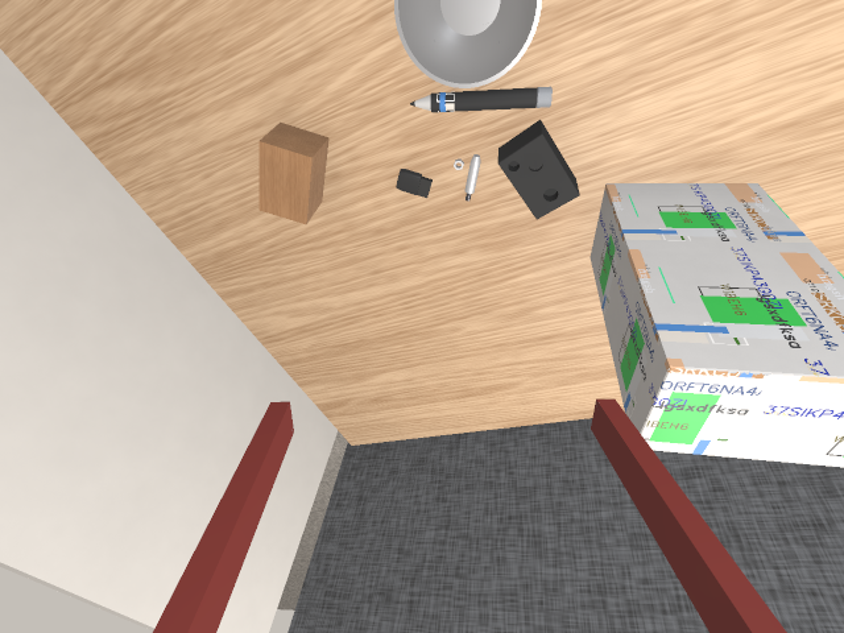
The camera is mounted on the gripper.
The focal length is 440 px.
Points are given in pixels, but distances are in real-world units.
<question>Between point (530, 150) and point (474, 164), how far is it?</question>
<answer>6.6 centimeters.</answer>
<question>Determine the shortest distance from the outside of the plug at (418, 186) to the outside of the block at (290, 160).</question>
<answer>8.1 centimeters.</answer>
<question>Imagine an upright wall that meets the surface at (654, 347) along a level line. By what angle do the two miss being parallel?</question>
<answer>0°.</answer>
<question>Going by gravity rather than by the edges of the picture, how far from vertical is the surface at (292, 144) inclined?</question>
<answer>1°.</answer>
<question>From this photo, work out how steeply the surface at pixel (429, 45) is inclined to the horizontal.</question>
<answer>56°.</answer>
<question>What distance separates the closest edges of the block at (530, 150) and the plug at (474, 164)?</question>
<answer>1.9 centimeters.</answer>
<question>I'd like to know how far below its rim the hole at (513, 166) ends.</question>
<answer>1.2 centimeters.</answer>
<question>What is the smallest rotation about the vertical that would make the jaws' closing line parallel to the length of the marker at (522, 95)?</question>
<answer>6°.</answer>
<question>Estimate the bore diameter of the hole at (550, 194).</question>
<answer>1.4 centimeters.</answer>
